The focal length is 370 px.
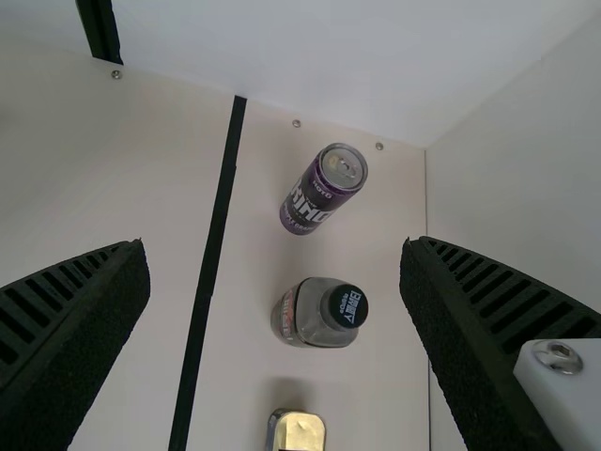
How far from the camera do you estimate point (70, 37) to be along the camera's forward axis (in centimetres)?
46.9

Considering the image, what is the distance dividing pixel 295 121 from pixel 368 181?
0.474 ft

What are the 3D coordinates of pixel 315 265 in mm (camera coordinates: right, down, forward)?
(19, 54, 497)

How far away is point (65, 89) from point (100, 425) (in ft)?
1.321

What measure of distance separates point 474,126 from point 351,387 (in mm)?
392

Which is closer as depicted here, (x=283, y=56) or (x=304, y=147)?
(x=283, y=56)

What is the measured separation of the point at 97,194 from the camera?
0.440 meters

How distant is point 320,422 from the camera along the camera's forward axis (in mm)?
390

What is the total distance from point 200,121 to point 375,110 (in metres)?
0.254

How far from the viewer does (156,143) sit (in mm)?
484

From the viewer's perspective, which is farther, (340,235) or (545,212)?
(340,235)

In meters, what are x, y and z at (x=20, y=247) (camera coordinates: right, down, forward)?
(-0.307, 0.025, 0.399)

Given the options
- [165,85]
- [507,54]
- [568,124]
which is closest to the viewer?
[568,124]

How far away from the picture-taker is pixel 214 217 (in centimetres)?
47.6

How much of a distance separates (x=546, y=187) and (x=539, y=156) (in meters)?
0.039

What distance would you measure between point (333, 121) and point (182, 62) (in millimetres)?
235

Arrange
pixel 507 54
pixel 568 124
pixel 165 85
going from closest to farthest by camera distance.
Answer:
1. pixel 568 124
2. pixel 507 54
3. pixel 165 85

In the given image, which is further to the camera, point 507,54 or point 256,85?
point 256,85

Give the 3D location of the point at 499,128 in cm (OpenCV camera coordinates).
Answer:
(25.5, -12.5, 47.2)

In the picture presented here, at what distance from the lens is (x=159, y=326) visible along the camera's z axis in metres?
0.416

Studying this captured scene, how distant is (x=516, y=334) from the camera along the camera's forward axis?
7.1cm

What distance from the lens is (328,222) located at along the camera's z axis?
524mm

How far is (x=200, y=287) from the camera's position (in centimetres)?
44.3
